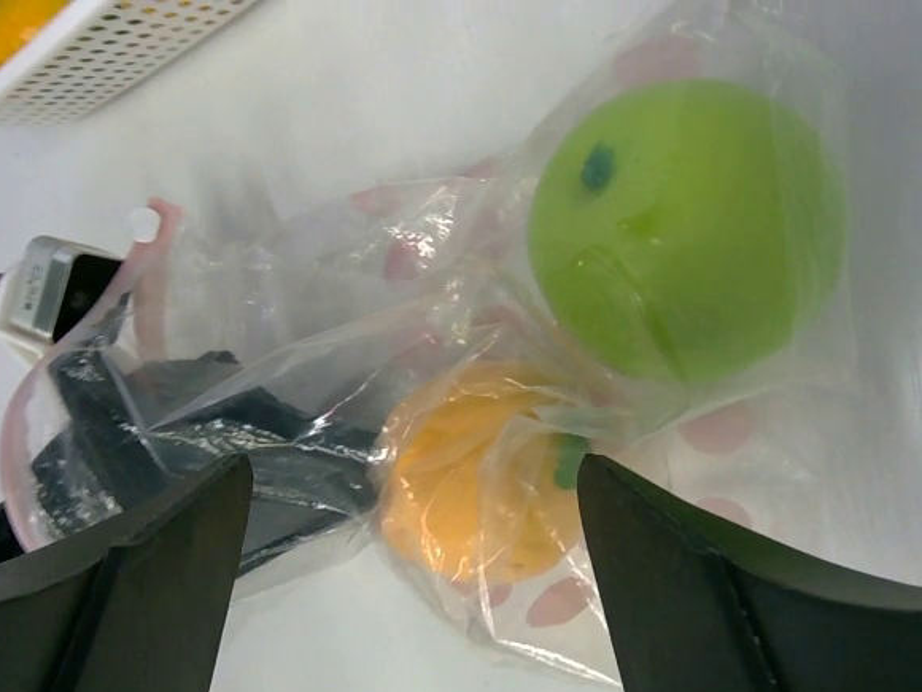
In the image, which direction should the green apple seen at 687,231 be nudged to increase its distance from the orange fruit seen at 471,509, right or left?
A) left
B) right

B

As the wrist camera sees it, which direction, right or left, brings the gripper toward contact with the green apple?
A) left
B) right

B

If a gradient fades the image to black at its top edge, which of the green apple or the orange fruit seen at 471,509 would be dimmed more?
A) the green apple
B) the orange fruit

A

